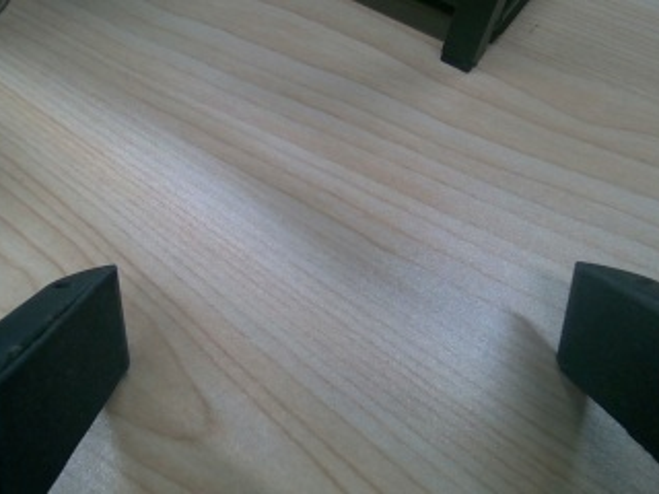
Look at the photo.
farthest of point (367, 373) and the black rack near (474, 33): the black rack near (474, 33)
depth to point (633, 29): 15.1 centimeters
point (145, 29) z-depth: 14.1 centimeters
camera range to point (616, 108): 13.5 centimeters
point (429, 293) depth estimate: 10.5 centimeters
